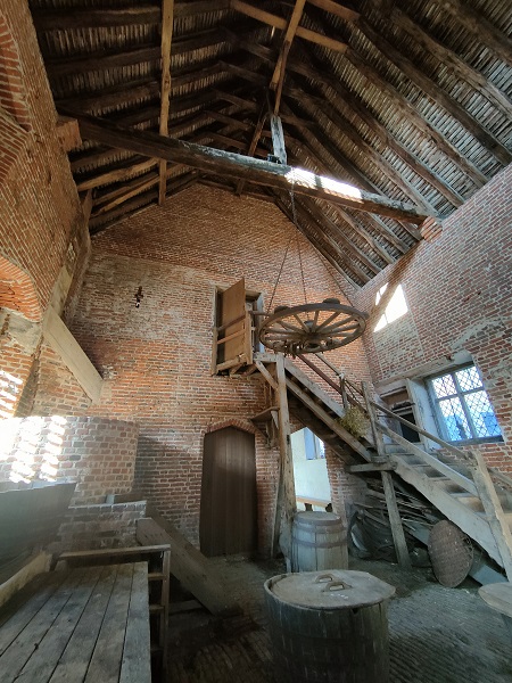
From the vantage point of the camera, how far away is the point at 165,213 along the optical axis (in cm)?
808

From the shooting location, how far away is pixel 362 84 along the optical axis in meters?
6.28

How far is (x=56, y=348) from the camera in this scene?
4785mm

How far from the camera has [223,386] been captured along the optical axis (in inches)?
264

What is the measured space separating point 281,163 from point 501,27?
149 inches

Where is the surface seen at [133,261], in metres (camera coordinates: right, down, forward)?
(-2.92, -1.92, 7.16)

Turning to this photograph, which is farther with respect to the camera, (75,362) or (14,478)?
(75,362)

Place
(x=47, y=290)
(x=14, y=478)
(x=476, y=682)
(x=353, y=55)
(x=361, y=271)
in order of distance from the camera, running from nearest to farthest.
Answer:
1. (x=476, y=682)
2. (x=14, y=478)
3. (x=47, y=290)
4. (x=353, y=55)
5. (x=361, y=271)

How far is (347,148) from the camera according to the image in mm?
7371

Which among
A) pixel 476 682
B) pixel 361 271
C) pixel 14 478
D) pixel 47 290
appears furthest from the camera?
pixel 361 271

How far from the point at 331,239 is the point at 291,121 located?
319cm

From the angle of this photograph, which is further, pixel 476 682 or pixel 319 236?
pixel 319 236

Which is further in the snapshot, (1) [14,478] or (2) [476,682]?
(1) [14,478]

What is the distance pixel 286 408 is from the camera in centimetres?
543

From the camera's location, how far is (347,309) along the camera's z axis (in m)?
3.46

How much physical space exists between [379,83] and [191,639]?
9.06 metres

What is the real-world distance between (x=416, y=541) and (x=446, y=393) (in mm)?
2926

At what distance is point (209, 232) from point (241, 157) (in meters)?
3.06

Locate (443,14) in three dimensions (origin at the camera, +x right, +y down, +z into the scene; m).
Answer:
(3.08, -5.39, 4.94)

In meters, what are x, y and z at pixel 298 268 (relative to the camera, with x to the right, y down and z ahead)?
(1.28, -2.20, 8.98)

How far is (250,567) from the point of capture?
5.22 metres

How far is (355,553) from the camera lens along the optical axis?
569 centimetres

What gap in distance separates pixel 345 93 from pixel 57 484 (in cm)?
854
